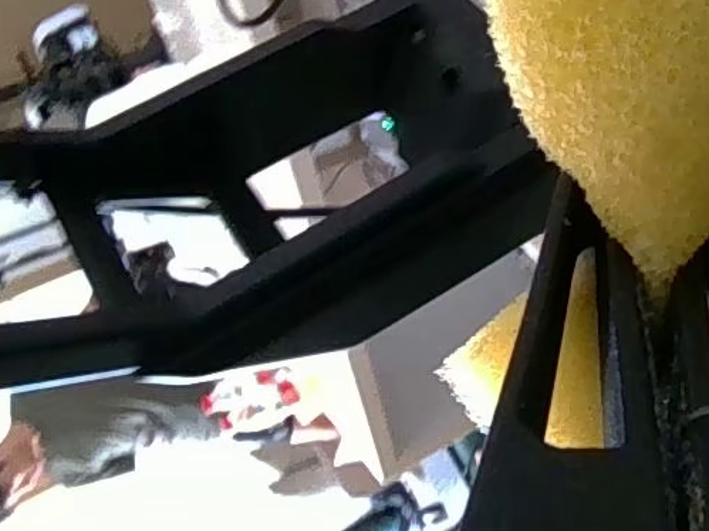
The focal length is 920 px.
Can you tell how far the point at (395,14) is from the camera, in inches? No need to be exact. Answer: 12 inches
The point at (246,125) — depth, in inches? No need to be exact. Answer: 12 inches
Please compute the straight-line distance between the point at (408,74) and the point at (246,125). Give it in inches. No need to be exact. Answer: 2 inches
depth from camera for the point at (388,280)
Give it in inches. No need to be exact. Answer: 10 inches
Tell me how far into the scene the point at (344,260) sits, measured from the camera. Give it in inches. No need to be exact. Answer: 10 inches
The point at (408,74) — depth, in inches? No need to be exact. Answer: 12 inches
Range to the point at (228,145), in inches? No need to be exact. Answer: 12 inches
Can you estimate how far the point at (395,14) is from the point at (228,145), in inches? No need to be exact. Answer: 3 inches
